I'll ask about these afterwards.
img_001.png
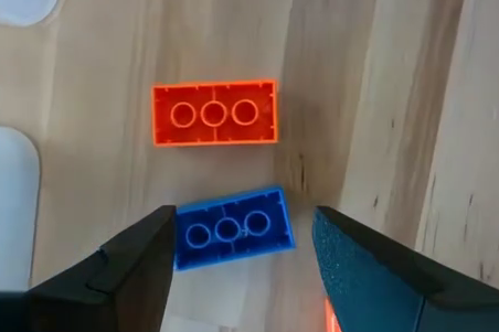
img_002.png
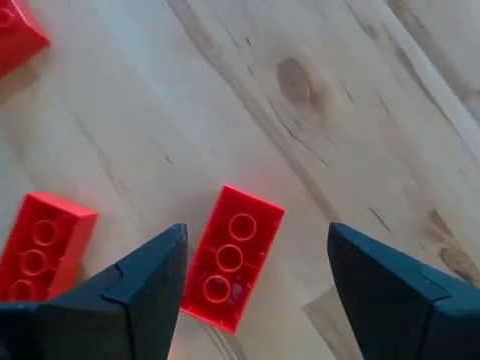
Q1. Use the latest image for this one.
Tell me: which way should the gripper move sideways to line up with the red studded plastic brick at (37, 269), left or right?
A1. Left.

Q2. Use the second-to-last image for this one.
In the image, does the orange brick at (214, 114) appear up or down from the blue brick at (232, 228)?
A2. Up.

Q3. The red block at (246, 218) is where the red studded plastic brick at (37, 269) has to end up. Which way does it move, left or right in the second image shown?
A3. Right.

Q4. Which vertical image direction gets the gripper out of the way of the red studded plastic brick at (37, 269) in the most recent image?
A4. Up.

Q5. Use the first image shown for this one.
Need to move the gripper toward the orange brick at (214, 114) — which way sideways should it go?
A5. Left.

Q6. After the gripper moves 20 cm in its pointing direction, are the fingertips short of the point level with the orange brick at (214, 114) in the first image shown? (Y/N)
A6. N.

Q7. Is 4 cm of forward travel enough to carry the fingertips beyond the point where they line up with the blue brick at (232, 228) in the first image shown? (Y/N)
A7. N.

